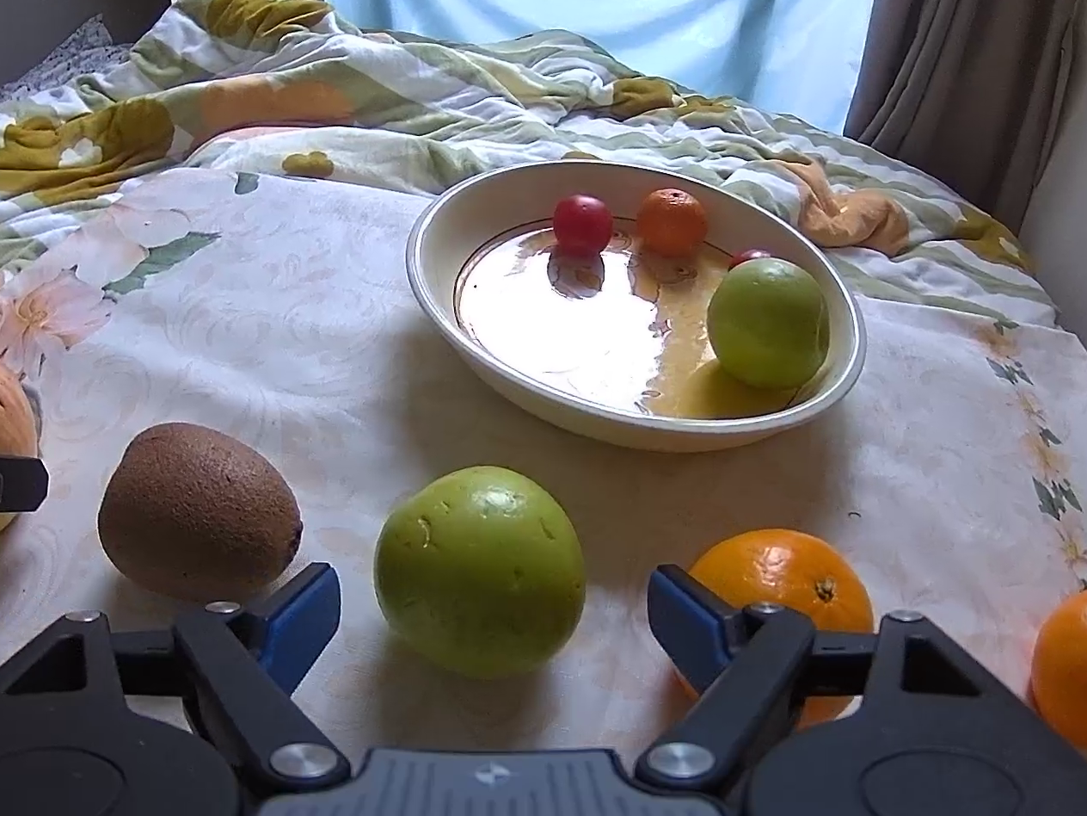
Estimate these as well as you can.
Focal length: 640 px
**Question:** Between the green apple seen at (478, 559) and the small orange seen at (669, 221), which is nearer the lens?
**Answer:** green apple

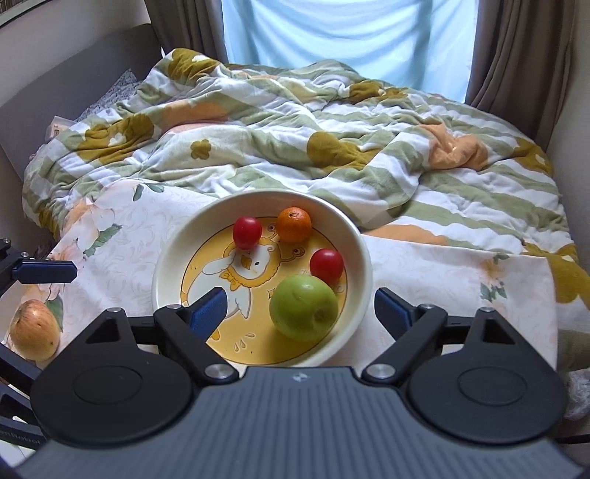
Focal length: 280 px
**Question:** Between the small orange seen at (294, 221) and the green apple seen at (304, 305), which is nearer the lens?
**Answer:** green apple

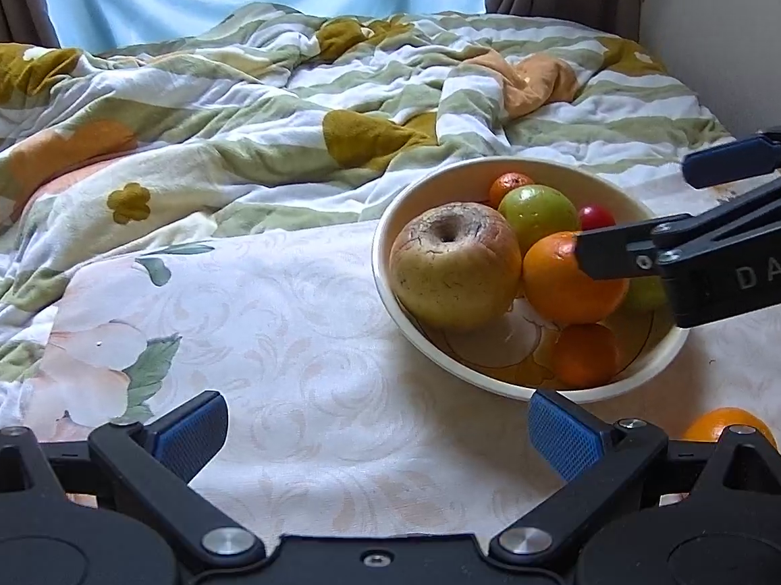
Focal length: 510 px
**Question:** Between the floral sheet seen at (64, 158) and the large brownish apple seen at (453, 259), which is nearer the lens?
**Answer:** large brownish apple

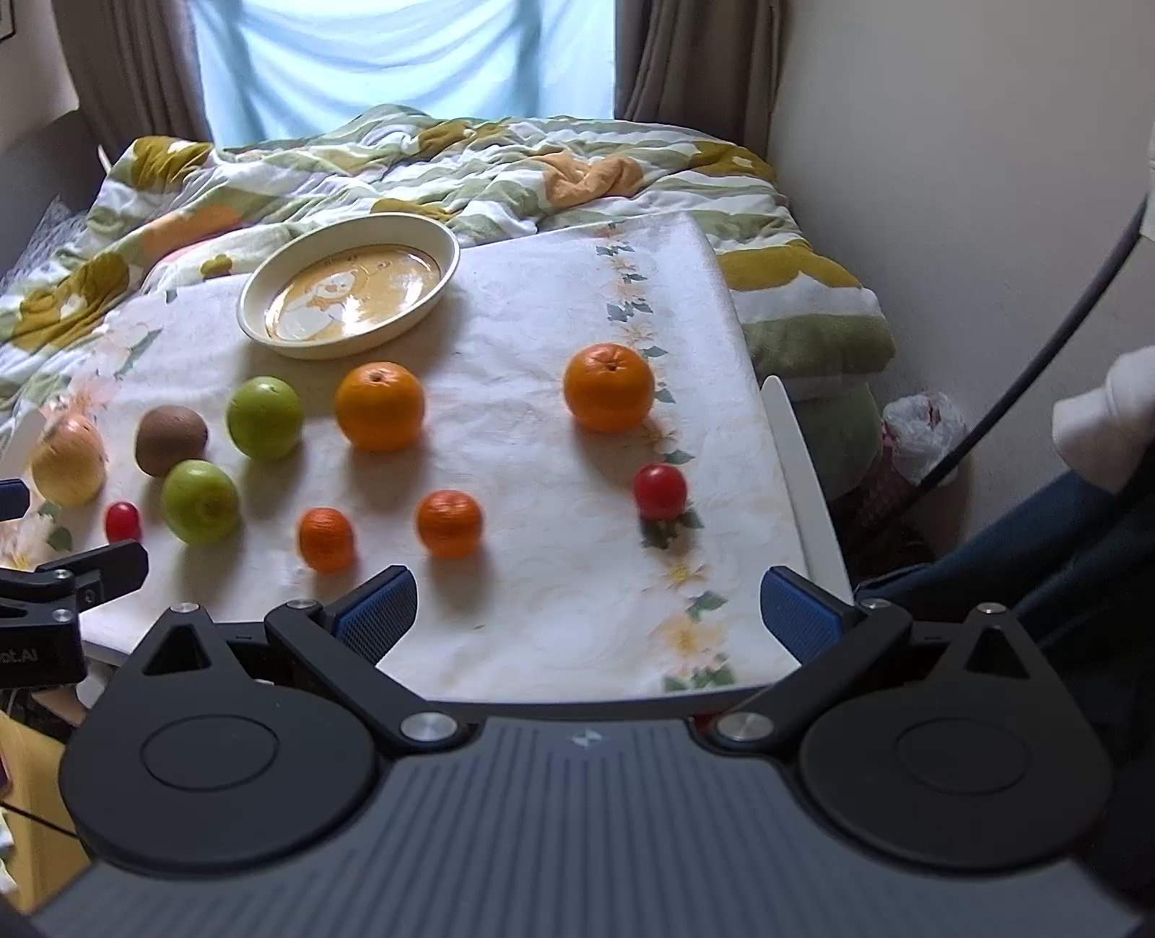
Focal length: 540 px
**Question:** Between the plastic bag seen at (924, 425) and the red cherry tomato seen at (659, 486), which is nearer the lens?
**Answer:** red cherry tomato

